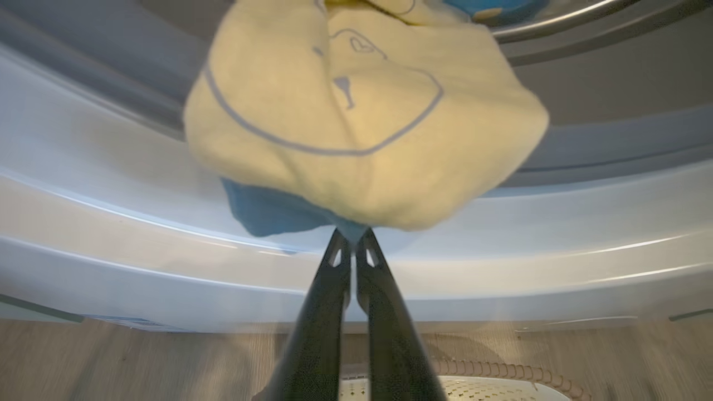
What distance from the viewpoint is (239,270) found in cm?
14.5

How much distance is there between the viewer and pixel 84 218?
4.52 inches

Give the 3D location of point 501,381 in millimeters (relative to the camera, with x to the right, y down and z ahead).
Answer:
(114, 146, 204)

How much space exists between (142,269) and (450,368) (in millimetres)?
223

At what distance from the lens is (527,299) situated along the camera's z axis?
0.159m

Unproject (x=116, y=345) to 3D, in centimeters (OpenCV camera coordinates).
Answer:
(-31.0, 19.8, 33.9)

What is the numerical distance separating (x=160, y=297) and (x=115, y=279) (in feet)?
0.121

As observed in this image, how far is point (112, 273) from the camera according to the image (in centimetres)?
13.2

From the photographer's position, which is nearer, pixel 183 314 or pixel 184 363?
pixel 183 314

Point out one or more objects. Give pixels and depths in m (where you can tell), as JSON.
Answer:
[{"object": "pale yellow clothes", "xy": [361, 122]}, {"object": "blue cloth", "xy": [267, 211]}, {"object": "washing machine", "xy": [167, 267], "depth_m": 0.133}]

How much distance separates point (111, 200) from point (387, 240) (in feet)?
0.412

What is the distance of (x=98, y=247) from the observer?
11.9 cm

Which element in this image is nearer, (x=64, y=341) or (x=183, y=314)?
(x=183, y=314)

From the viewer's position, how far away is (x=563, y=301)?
165 mm

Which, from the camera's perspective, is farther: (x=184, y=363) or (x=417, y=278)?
(x=184, y=363)

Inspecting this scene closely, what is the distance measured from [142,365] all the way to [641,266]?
0.492 metres

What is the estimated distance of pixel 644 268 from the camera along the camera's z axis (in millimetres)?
128

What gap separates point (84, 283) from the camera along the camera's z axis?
0.481ft
